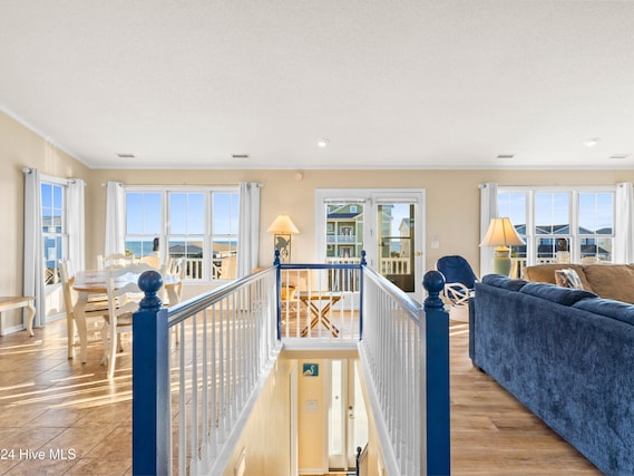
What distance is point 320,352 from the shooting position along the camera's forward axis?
151 inches

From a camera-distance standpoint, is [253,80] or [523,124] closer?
[253,80]

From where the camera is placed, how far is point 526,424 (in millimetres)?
2359

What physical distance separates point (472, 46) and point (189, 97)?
292 cm

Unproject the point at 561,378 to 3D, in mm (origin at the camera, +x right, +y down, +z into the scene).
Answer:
(1384, 795, 2094)

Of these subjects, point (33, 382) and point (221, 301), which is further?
point (33, 382)

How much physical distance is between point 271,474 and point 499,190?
522cm

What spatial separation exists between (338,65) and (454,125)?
194cm

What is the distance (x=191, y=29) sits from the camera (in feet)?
10.4

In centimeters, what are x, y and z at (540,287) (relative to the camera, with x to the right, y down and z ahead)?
(153, 33, 252)

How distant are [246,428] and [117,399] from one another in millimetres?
1106

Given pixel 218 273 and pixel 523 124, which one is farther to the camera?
pixel 218 273

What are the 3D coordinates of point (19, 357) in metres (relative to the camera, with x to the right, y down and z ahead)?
(-2.91, 1.17, 3.82)

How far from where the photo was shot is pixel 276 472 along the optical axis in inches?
148

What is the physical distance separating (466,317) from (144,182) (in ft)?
17.5

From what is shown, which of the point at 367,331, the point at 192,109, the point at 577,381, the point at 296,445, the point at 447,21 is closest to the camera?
the point at 577,381

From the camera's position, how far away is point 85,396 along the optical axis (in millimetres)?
2870

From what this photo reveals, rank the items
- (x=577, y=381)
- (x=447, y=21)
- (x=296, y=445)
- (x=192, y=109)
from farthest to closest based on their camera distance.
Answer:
1. (x=296, y=445)
2. (x=192, y=109)
3. (x=447, y=21)
4. (x=577, y=381)

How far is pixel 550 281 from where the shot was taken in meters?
3.86

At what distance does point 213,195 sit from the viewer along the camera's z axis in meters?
6.30

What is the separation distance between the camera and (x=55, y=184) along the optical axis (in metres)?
5.61

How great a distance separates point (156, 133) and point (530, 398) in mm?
5039

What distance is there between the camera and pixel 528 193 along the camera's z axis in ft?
20.2
